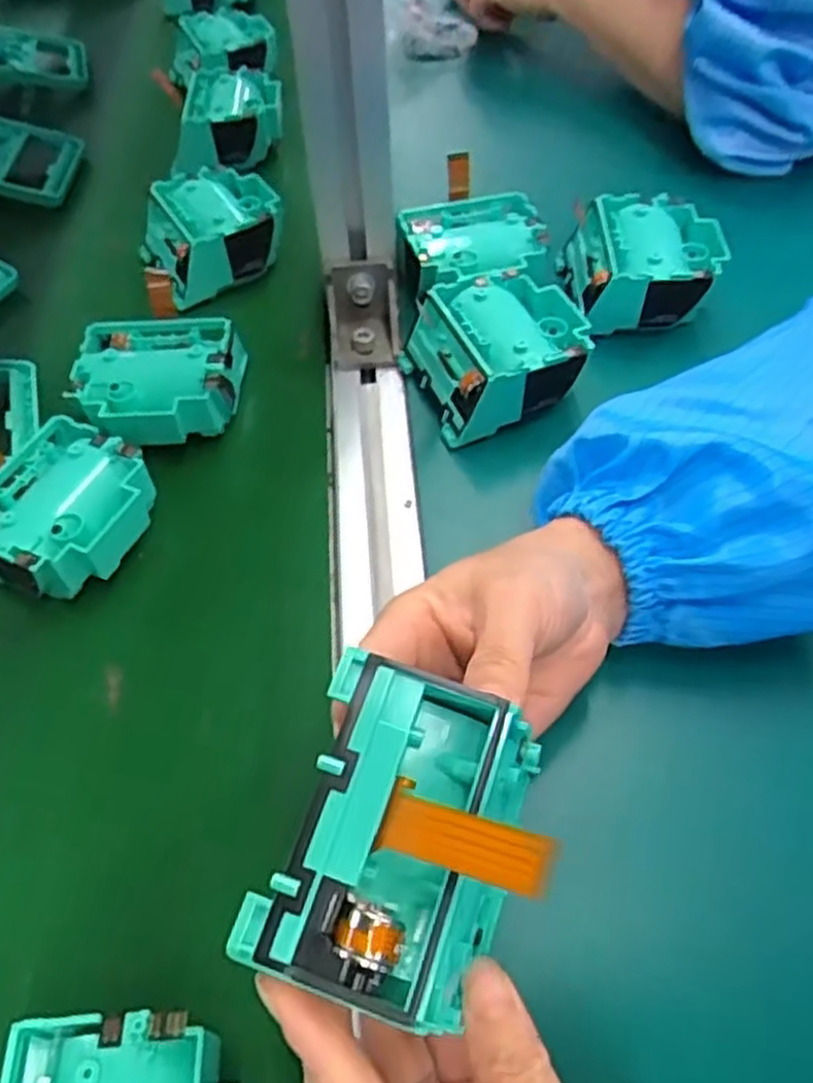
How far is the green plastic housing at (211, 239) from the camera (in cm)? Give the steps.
Edges: (142, 239), (279, 239)
Actual span ~ 8.4 cm
Apparent span = 279 - 142 = 137 px
Focal length ~ 800 px
Depth = focal length * actual span / apparent span = 800 * 8.4 / 137 = 49.1 cm
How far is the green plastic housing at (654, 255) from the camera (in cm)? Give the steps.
Edges: (560, 259), (730, 259)
Actual span ~ 9.3 cm
Apparent span = 730 - 560 = 170 px
Depth = focal length * actual span / apparent span = 800 * 9.3 / 170 = 43.8 cm
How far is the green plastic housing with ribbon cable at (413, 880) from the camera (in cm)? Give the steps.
Edges: (471, 689), (343, 1006)
Actual span ~ 7.8 cm
Apparent span = sqrt((471 - 343)**2 + (1006 - 689)**2) = 342 px
Depth = focal length * actual span / apparent span = 800 * 7.8 / 342 = 18.2 cm
